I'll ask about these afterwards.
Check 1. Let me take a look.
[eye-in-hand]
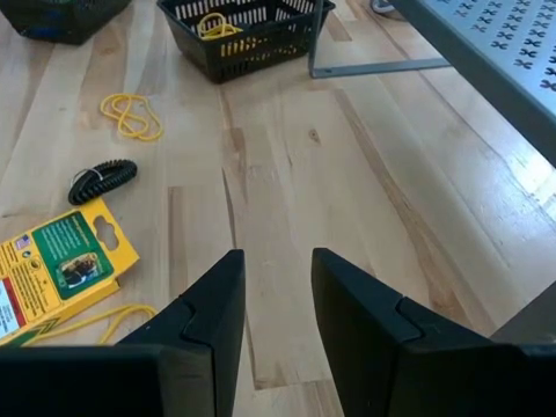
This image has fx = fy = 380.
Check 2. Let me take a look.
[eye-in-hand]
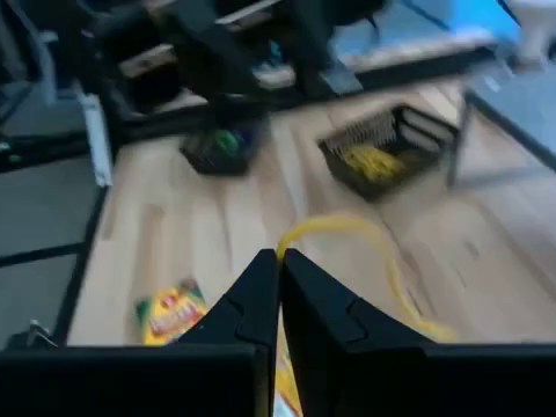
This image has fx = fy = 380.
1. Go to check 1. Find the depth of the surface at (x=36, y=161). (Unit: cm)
30
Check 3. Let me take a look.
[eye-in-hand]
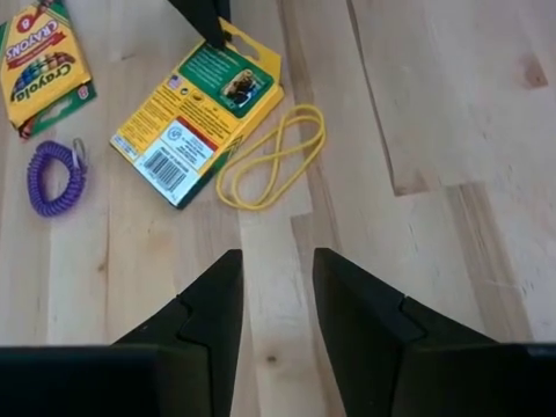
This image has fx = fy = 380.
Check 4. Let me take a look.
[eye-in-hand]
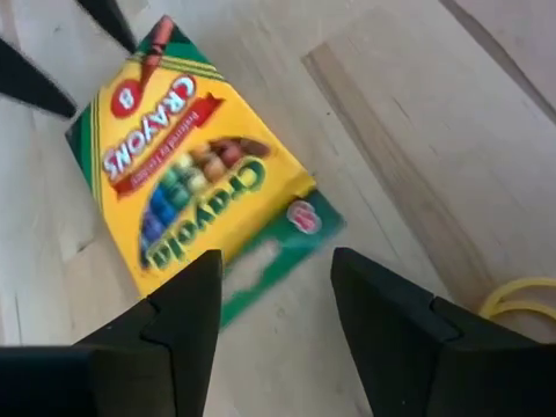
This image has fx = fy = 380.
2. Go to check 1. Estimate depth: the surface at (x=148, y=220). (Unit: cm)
26
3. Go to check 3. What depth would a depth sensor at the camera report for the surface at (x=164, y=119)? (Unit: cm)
24
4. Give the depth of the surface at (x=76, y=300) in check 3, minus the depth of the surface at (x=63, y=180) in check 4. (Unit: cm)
6
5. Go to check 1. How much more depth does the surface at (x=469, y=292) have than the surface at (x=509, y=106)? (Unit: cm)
9
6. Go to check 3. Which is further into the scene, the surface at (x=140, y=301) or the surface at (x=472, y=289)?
surface at (x=140, y=301)
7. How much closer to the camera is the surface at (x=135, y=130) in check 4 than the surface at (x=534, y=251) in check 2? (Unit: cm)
27
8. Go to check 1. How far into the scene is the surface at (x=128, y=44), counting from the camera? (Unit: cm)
43
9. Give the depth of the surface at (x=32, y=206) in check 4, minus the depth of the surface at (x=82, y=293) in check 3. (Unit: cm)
-6
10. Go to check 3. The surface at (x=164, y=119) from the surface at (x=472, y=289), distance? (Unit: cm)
20
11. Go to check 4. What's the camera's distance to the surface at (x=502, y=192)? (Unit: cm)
10
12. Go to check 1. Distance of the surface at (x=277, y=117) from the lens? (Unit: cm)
35
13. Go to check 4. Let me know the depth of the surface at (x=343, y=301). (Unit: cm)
10
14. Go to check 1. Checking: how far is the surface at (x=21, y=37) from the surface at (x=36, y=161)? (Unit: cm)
24
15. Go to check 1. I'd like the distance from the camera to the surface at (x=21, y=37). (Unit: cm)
43
